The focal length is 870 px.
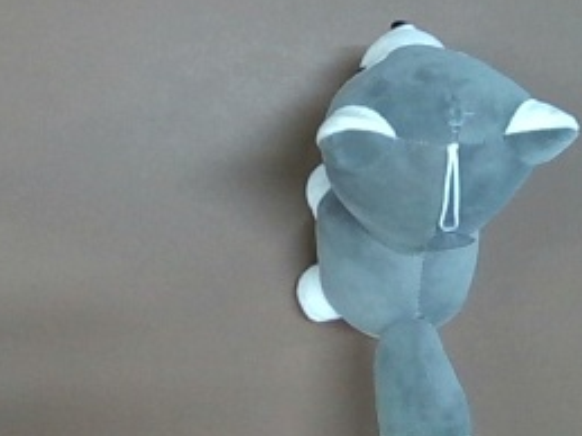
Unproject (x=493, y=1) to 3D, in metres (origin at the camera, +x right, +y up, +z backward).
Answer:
(0.139, 0.152, -0.629)

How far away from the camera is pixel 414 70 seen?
485 mm

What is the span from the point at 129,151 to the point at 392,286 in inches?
7.87

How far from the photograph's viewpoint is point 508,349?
2.115ft

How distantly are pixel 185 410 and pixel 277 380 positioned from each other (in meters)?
0.068

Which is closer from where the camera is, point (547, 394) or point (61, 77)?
point (61, 77)

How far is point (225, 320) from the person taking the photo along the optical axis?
0.612m

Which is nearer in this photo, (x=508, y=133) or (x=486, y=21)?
(x=508, y=133)

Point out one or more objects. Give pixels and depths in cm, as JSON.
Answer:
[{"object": "grey-and-white plush dog", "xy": [414, 212], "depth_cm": 49.0}]

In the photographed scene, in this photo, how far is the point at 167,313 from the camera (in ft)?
1.984

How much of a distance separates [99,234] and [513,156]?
0.276m

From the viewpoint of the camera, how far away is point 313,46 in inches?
24.05

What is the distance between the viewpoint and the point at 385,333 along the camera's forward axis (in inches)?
21.63

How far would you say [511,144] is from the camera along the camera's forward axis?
18.99 inches

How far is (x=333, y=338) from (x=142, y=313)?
5.32 inches

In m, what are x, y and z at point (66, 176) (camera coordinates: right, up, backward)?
(-0.156, 0.029, -0.588)

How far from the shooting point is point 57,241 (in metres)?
0.589

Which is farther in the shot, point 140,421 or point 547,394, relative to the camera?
point 547,394
